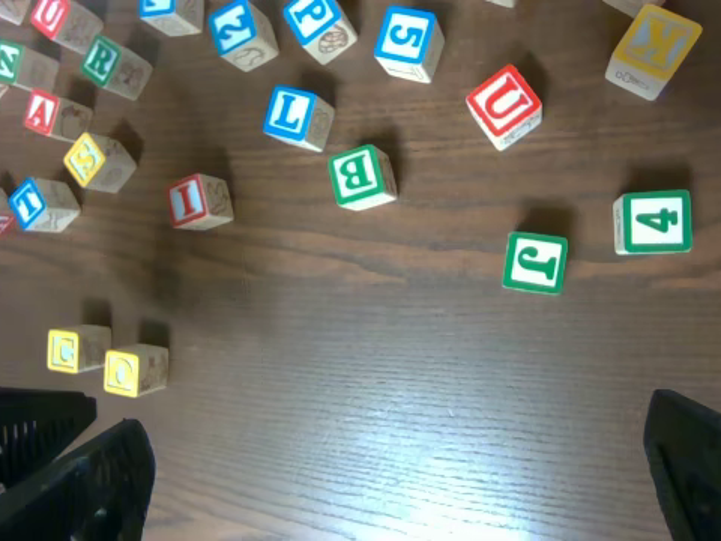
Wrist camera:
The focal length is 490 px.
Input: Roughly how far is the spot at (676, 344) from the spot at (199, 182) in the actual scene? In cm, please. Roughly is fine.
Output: 30 cm
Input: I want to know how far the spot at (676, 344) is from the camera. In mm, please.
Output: 256 mm
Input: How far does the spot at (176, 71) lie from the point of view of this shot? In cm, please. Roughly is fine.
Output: 37 cm
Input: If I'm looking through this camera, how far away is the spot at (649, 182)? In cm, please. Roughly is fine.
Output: 26 cm
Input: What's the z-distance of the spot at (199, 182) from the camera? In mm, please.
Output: 324 mm
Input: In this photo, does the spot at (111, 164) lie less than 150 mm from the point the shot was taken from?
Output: no
